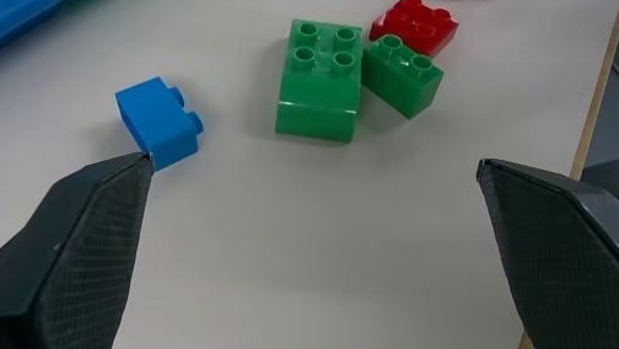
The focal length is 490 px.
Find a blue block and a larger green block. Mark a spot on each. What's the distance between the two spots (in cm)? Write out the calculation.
Blue block: pixel (161, 119), depth ≈ 18.3 cm
Larger green block: pixel (319, 79), depth ≈ 19.4 cm
Offset across the image ≈ 6.3 cm
Depth offset = 19.4 - 18.3 = 1.1 cm
Straight-line distance = √(offset across the image² + depth offset²) = √(6.3² + 1.1²) = 6.4 cm
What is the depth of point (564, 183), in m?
0.081
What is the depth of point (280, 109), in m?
0.188
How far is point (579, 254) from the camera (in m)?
0.070
